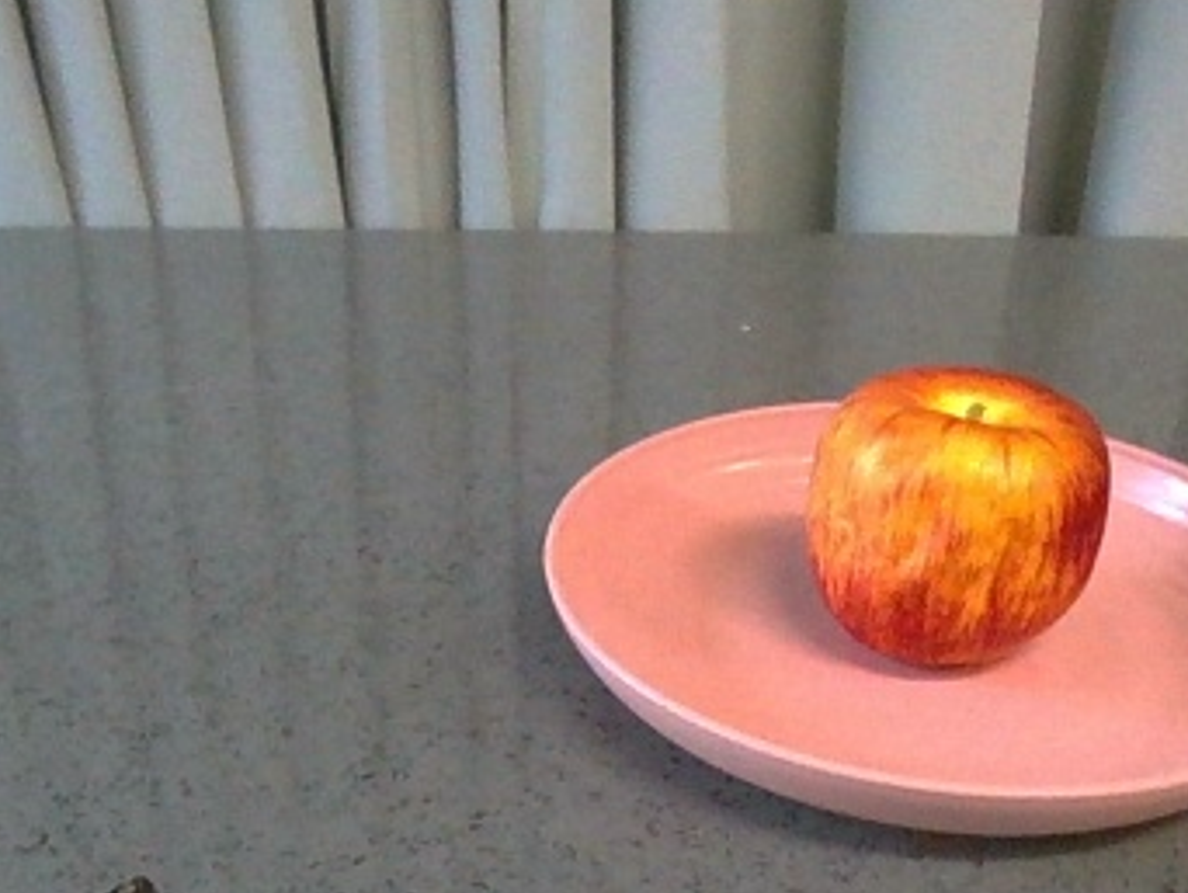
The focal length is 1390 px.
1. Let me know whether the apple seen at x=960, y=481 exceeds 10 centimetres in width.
No.
